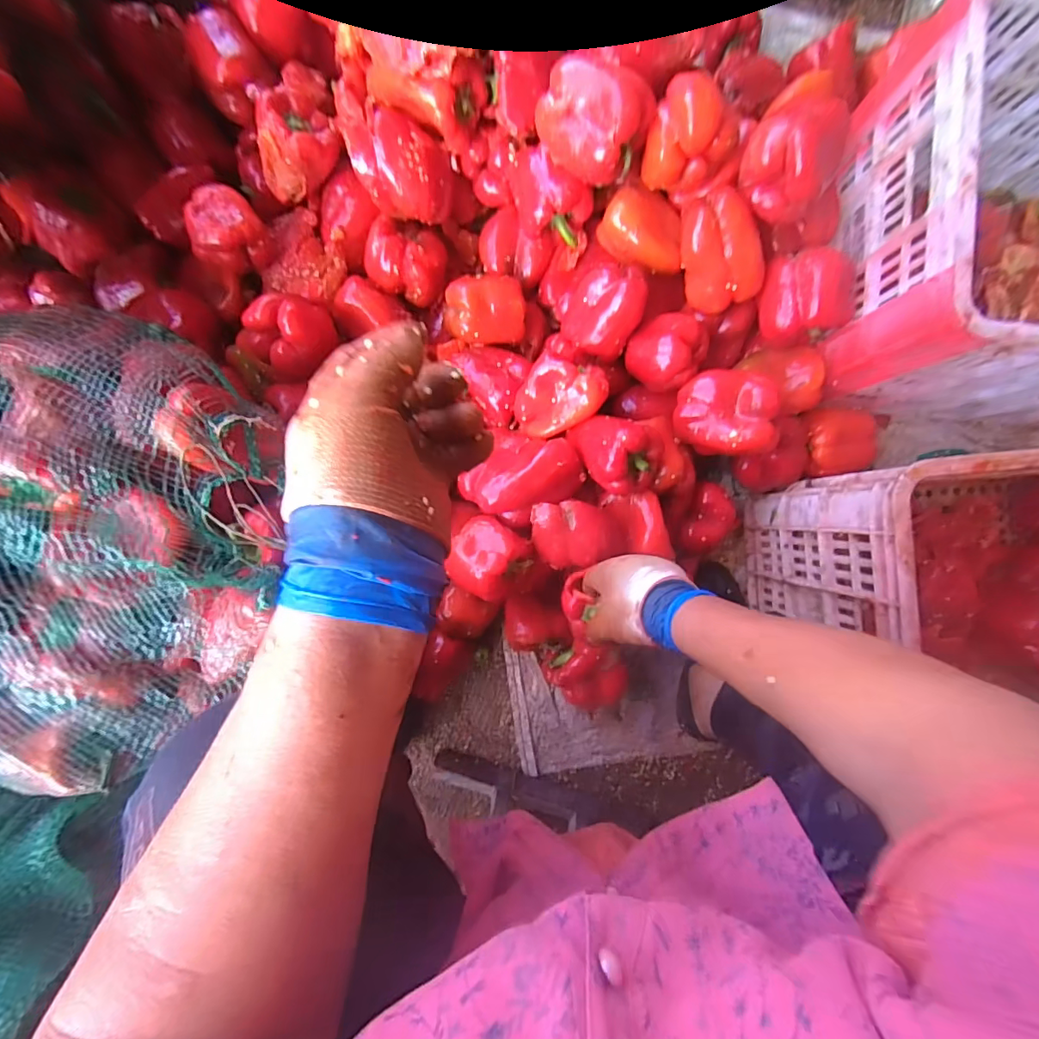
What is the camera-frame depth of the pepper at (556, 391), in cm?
57.7
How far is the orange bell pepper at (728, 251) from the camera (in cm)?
56.0
